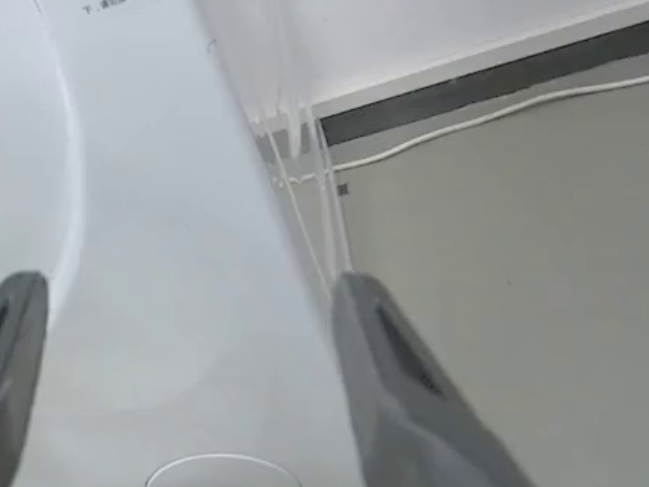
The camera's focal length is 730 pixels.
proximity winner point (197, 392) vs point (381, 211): point (197, 392)
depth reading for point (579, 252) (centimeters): 74.3
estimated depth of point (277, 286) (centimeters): 38.4
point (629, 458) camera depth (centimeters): 58.0
